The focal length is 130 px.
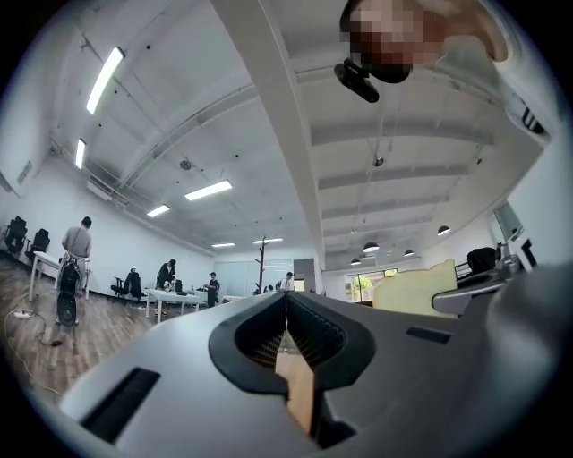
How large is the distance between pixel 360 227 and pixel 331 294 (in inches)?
128.22

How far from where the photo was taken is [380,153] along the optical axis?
2.509 meters

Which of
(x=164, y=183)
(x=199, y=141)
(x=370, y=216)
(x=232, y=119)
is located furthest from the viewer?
(x=370, y=216)

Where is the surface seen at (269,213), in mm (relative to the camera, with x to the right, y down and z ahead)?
(-583, -505, 4809)

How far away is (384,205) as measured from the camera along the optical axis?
4.340 m

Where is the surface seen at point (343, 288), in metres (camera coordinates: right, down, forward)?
(2.560, 2.748, 5.504)

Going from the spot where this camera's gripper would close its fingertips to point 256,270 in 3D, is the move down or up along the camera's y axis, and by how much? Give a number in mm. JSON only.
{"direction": "down", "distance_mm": 1884}

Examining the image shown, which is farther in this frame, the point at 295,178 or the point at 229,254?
the point at 229,254

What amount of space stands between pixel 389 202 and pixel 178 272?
922.1 cm

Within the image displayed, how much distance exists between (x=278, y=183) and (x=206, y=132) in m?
2.072

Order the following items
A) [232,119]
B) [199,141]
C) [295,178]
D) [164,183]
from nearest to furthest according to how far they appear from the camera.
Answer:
[295,178] → [232,119] → [199,141] → [164,183]

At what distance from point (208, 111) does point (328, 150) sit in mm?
2436

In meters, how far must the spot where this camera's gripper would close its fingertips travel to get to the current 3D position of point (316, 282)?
5.684

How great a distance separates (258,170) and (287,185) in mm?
909

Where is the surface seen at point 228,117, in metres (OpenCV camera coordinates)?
(-0.992, -1.904, 1.859)

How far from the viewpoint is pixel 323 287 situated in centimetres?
570.0

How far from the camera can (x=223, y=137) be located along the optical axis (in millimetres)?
2200

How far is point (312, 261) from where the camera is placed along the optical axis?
558.5 centimetres

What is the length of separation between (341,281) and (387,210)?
3571 mm

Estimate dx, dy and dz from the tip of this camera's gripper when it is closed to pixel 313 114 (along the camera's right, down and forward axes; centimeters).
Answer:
(47.6, -203.0, 183.8)

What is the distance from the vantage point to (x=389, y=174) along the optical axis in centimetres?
310.6

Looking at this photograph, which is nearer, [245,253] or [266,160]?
[266,160]

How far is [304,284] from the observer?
17.276 ft

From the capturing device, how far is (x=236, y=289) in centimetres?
560.7

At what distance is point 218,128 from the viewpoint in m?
2.010

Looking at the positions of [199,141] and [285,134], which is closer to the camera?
[285,134]

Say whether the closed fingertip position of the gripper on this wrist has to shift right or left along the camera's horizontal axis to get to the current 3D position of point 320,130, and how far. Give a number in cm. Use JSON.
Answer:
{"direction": "right", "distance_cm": 63.7}
